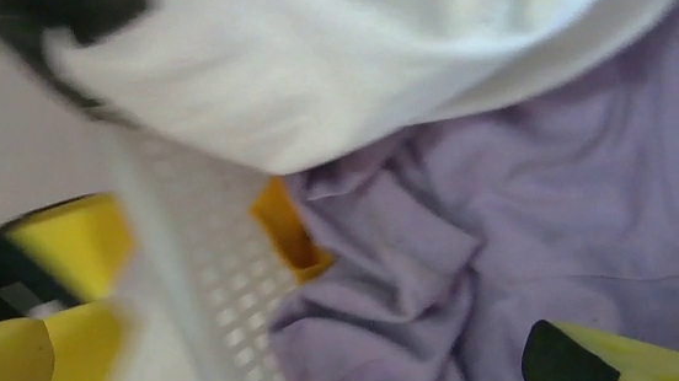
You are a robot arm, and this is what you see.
Question: Along the gripper's own up/down axis, how far is the white t-shirt seen at <384, 25> from the gripper's pointing line?
Answer: Up: 0.050 meters.

Question: Checking alignment with the white t-shirt seen at <384, 25>: does the arm go left or right?
Answer: Right.

Question: I need the distance between the fingertips and the crumpled lavender t-shirt seen at <482, 247>.
Answer: 0.108 meters.

